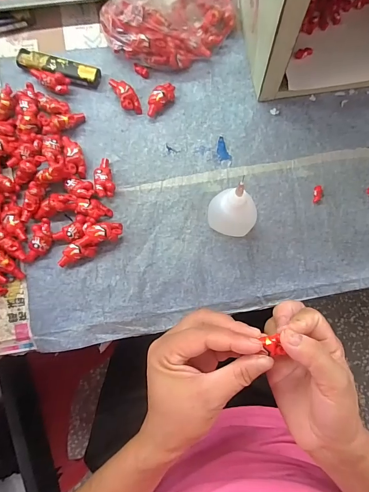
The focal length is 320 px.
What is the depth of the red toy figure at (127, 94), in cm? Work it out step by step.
Edge pixels: (110, 78), (142, 114)
True size ≈ 4.9 cm
Apparent size = sqrt((142 - 110)^2 + (114 - 78)^2) = 48 px
Distance = focal length * true size / apparent size = 320 * 4.9 / 48 = 32.7 cm
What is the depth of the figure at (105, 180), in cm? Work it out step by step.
Edge pixels: (102, 158), (111, 197)
True size ≈ 4.0 cm
Apparent size = sqrt((111 - 102)^2 + (197 - 158)^2) = 40 px
Distance = focal length * true size / apparent size = 320 * 4.0 / 40 = 32.0 cm
